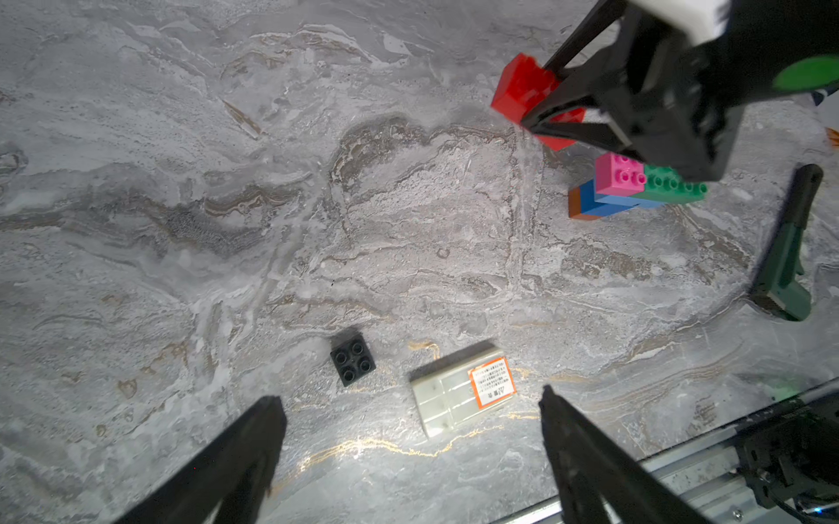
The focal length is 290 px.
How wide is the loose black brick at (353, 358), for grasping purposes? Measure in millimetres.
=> It measures about 31mm.
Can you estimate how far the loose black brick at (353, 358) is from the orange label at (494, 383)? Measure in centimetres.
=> Approximately 13.7cm.
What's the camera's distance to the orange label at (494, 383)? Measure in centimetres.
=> Approximately 28.3cm.
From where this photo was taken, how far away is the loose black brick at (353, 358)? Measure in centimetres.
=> 26.4cm from the camera.
